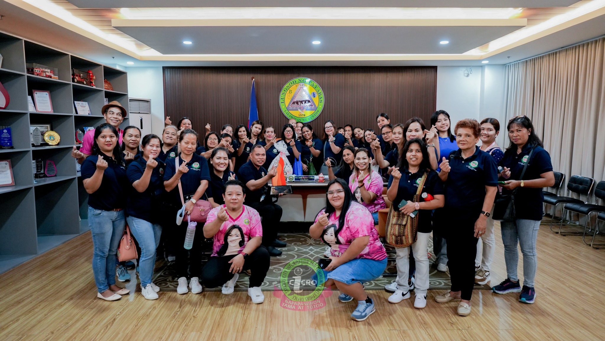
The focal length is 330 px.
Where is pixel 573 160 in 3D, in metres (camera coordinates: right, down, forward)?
(4.41, -0.17, 5.45)

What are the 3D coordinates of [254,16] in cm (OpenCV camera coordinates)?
(-68, -215, 468)

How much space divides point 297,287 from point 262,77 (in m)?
5.39

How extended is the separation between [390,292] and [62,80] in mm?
4963

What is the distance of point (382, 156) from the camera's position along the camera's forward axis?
4.18 metres

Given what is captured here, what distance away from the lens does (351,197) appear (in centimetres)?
270

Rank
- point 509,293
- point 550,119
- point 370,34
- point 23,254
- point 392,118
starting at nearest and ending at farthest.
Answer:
point 509,293 < point 23,254 < point 370,34 < point 550,119 < point 392,118

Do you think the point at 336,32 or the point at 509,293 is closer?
the point at 509,293

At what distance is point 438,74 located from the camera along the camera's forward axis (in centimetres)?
750

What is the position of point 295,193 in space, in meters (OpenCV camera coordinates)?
(-0.10, 0.31, 4.60)

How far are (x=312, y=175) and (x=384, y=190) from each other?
4.72 ft

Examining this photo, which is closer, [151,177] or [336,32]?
[151,177]

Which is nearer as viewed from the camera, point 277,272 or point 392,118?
point 277,272

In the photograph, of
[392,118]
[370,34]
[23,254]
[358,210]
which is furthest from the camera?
[392,118]

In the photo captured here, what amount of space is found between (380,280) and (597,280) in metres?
2.15

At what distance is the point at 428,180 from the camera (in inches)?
107

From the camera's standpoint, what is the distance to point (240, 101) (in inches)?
296

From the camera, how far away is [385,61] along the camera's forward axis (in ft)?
22.8

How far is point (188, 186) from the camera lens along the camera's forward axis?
3129 mm

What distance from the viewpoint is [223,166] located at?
136 inches

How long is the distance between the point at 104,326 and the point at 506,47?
6.94m

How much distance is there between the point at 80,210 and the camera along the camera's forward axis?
5.61 meters

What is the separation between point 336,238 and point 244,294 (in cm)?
110
